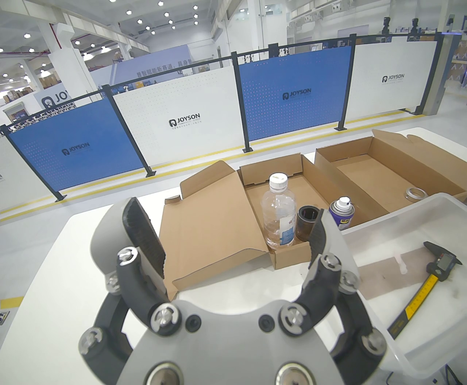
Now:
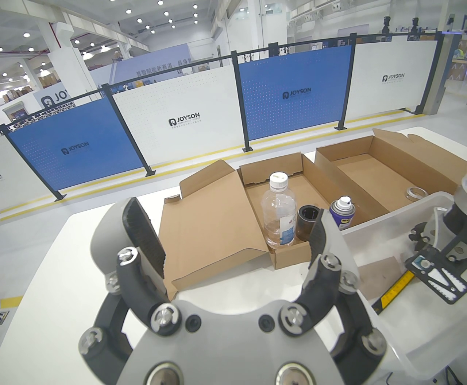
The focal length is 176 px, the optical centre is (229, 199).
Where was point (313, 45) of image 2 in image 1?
[313, 45]
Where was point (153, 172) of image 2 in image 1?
[153, 172]
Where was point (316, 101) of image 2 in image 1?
[316, 101]
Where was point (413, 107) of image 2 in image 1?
[413, 108]
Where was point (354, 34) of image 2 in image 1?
[354, 35]
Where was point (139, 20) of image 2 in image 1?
[139, 21]
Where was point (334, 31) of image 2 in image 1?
[333, 32]
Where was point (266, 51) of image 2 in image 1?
[266, 52]
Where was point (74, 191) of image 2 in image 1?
[75, 191]
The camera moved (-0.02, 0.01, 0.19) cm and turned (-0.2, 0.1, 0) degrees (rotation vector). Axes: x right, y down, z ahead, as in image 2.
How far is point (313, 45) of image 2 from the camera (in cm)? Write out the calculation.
In image 1: (313, 45)
Lens distortion: too large to triangulate
Depth ≈ 207.6 cm
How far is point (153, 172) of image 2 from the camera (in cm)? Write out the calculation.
In image 1: (153, 172)
Lens distortion: small
Corrected for the turn = (153, 172) rotated by (0.2, -0.1, 0) degrees = (153, 171)
Parallax in y = 171 - 172 = -1 px, too small to triangulate
Depth ≈ 246.4 cm
